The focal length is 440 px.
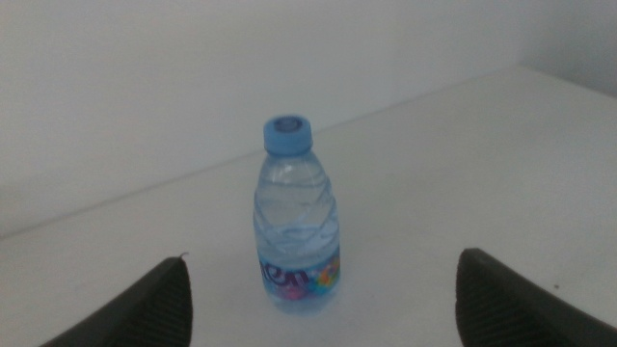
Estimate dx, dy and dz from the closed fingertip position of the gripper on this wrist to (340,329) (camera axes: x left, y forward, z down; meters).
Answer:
(-0.022, 0.231, 0.094)

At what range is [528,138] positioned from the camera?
558mm

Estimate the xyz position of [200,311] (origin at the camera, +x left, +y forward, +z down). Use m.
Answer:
(0.093, 0.374, 0.118)

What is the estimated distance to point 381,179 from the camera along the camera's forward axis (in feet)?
1.685

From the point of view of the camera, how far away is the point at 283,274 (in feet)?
1.031

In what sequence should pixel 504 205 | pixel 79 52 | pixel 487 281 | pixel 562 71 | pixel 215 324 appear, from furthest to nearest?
pixel 562 71 > pixel 504 205 > pixel 79 52 > pixel 215 324 > pixel 487 281

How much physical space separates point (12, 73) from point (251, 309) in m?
0.298

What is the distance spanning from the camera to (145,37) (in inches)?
16.93

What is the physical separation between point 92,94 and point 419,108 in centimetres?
43.7

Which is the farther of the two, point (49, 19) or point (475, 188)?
point (475, 188)

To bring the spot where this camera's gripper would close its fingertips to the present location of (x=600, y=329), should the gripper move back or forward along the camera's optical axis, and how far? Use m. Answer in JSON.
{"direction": "back", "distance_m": 0.042}

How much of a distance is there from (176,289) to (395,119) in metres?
0.557

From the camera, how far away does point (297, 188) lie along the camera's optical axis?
0.290 m

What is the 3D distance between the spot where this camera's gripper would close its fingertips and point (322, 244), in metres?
0.196

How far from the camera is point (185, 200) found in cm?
50.6

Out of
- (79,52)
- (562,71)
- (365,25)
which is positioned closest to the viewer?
(79,52)

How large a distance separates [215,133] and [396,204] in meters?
0.227

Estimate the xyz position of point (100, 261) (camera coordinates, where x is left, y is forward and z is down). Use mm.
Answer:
(204, 431, 87)

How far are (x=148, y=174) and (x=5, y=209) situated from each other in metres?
0.143

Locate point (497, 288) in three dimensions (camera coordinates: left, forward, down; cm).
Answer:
(-4.1, 9.6, 2.5)

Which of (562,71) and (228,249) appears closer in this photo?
(228,249)

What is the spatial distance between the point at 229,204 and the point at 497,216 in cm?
28.6

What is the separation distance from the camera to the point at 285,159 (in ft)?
0.910

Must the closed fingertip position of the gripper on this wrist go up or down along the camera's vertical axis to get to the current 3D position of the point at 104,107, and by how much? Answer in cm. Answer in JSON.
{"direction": "up", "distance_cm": 9.8}

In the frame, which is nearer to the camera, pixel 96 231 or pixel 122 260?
pixel 122 260

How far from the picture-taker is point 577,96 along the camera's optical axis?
2.104ft

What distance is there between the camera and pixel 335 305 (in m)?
0.370
